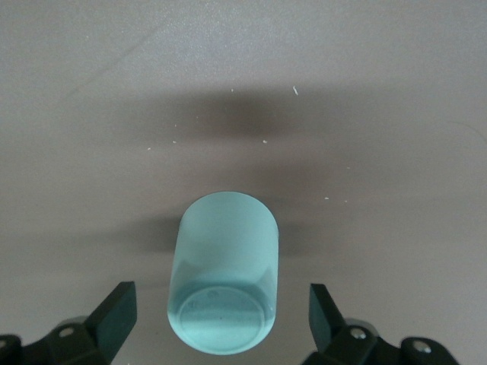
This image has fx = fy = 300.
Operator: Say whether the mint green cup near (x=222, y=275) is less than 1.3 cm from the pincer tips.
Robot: No.
